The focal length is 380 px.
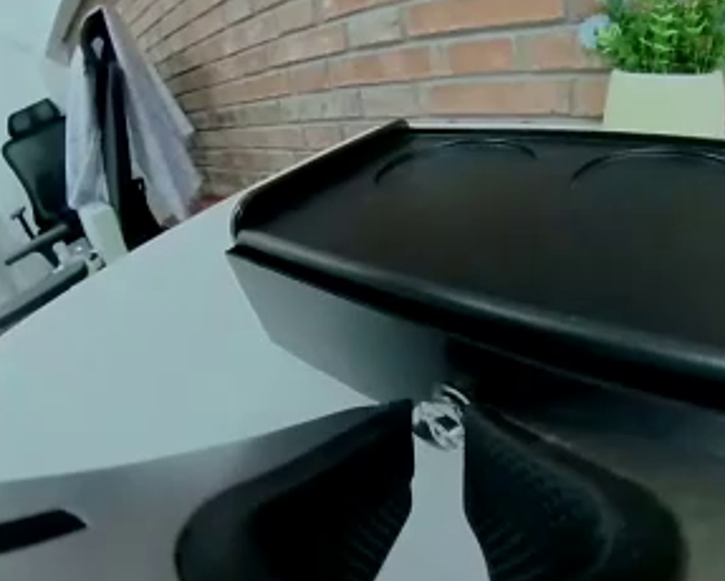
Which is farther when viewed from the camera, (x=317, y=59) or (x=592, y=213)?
(x=317, y=59)

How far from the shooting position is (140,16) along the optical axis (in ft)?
3.438

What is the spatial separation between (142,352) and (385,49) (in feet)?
1.755

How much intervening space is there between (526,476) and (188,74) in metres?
1.284

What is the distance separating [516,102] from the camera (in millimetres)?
443

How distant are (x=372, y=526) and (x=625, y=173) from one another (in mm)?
151

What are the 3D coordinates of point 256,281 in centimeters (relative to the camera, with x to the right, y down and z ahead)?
(-4.6, -0.3, 16.8)

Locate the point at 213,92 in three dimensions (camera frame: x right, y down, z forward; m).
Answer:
(-0.436, -0.532, 0.964)

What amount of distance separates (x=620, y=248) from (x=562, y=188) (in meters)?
0.044

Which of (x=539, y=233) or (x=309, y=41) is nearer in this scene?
(x=539, y=233)

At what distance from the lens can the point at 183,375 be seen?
0.754 feet

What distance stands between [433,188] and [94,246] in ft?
3.899

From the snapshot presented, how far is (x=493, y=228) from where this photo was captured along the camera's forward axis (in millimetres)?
126

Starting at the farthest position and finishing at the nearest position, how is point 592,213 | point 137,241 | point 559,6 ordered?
1. point 137,241
2. point 559,6
3. point 592,213

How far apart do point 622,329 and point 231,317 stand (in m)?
0.240

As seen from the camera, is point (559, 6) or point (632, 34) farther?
point (559, 6)

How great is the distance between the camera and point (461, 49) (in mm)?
448

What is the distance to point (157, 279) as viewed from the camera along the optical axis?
33.4 centimetres

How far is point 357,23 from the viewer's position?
533 mm

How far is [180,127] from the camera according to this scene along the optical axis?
1.048m

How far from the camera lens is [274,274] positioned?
155mm

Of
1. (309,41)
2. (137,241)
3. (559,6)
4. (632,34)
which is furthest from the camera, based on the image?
(137,241)

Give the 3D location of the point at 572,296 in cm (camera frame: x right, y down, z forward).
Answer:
(5.2, 0.3, 8.7)
